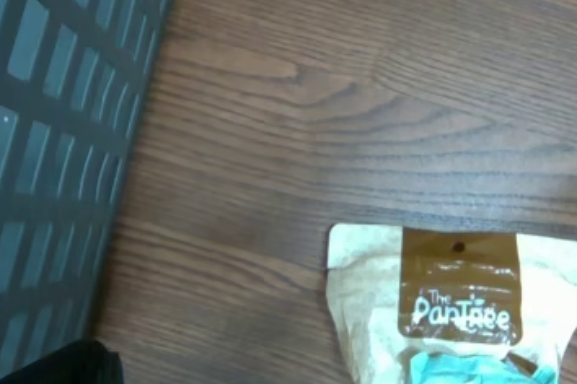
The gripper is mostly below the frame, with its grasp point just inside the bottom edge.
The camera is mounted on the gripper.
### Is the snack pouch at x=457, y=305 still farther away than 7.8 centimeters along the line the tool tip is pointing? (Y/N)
Y.

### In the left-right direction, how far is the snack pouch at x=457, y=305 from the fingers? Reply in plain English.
The left/right gap between the gripper fingers and the snack pouch at x=457, y=305 measures 1.9 inches to the right.

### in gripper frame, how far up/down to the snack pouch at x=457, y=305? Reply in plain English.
For the arm to point straight at the snack pouch at x=457, y=305, its up/down shift in the gripper's own frame is 4.7 inches down.

